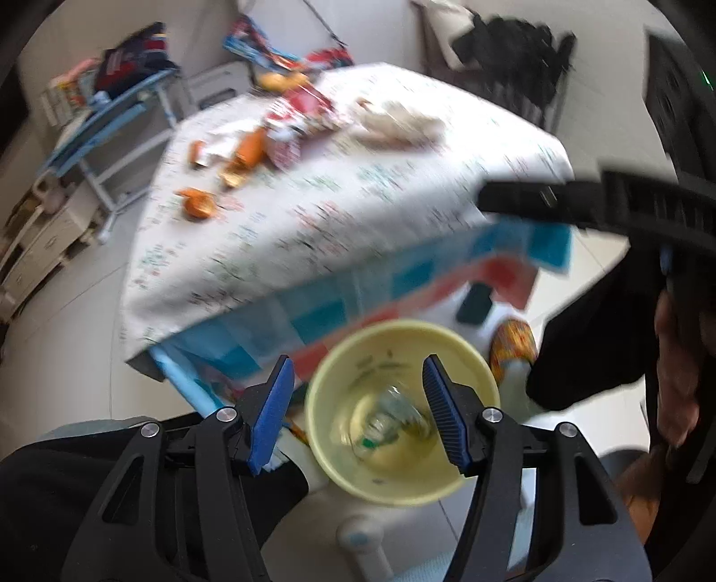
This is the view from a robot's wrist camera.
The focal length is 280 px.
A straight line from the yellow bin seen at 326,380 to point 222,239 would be 20 cm long.
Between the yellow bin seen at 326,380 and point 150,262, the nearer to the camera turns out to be point 150,262.
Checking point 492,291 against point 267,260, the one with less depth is point 267,260.
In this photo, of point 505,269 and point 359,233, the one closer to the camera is point 359,233.
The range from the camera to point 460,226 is 24 cm.
